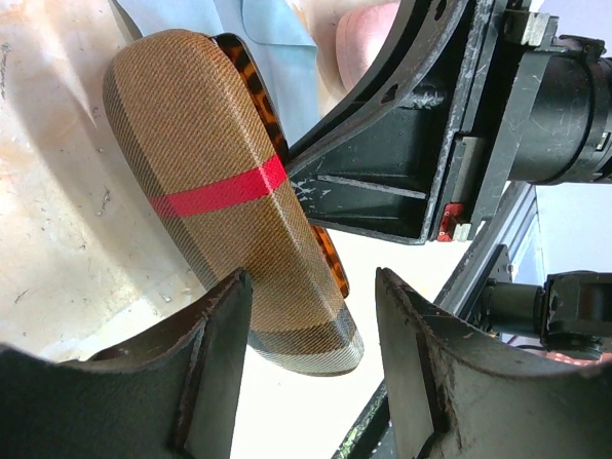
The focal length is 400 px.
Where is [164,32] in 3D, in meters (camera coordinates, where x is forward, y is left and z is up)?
(0.120, 0.043, 0.059)

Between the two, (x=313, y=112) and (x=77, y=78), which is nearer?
(x=77, y=78)

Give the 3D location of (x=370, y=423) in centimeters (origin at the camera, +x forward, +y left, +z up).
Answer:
(34.1, -5.5, -16.6)

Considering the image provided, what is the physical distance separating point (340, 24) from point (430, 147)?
143 millimetres

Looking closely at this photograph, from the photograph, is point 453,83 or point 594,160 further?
point 594,160

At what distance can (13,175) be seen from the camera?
0.143m

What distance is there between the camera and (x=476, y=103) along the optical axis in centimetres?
14.5

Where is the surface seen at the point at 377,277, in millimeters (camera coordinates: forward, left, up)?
(146, -26, -18)

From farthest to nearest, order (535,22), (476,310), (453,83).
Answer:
1. (476,310)
2. (453,83)
3. (535,22)

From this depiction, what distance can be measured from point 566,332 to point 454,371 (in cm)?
42.3

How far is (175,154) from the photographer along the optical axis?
5.10 inches

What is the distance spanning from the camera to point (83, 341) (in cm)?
16.2

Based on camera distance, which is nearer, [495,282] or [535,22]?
[535,22]

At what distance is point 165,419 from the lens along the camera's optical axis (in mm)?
66

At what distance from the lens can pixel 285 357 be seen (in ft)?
0.570

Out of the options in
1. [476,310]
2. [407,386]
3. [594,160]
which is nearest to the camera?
[407,386]

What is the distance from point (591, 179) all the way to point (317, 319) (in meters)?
0.139

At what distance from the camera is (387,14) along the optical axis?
10.20 inches

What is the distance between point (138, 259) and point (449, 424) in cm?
14.9

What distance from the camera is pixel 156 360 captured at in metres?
0.067

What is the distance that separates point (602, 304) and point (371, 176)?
35.9 cm

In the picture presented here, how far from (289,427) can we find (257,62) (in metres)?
0.221

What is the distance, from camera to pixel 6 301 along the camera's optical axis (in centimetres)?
14.2
